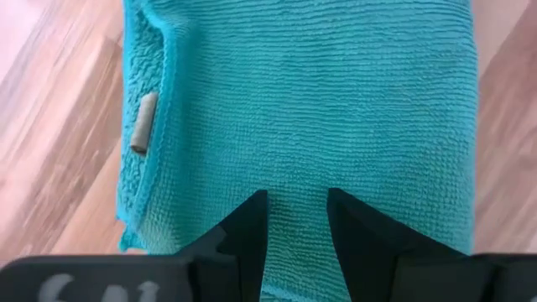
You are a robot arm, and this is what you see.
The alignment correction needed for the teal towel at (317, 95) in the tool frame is 10 mm to the right and 39 mm up.
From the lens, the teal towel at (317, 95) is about 116 mm away.
